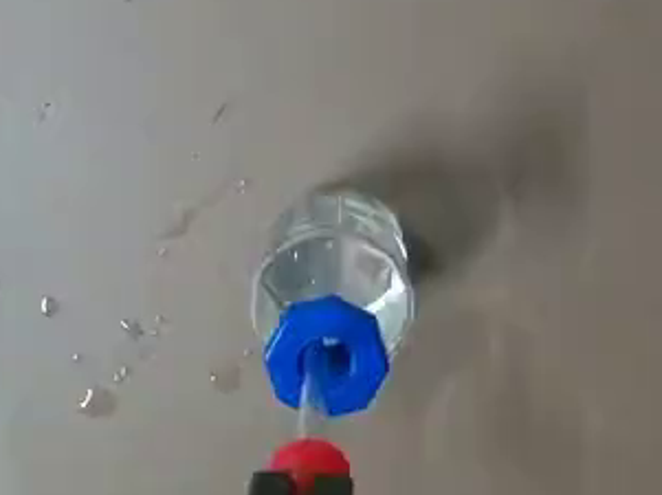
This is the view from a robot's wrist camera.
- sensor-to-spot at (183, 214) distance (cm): 34.4
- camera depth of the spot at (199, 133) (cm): 33.3
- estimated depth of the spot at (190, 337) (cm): 36.1
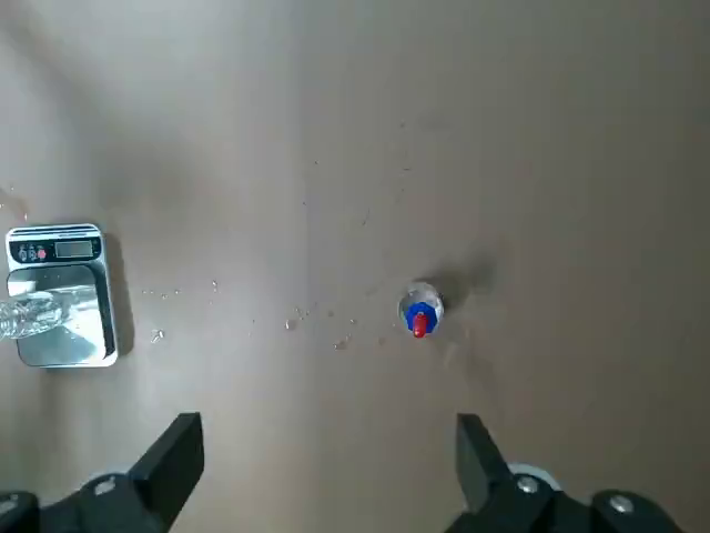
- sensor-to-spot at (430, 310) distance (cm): 47.3
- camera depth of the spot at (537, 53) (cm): 52.2
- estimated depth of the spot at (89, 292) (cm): 59.0
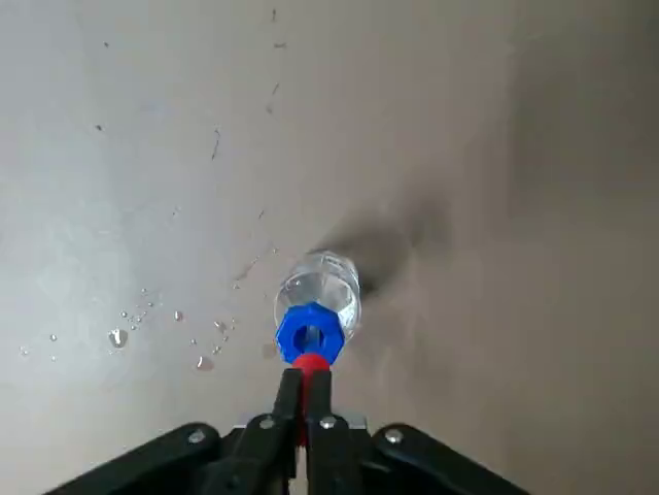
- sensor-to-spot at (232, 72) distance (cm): 27.5
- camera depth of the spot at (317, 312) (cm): 20.5
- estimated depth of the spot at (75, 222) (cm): 30.6
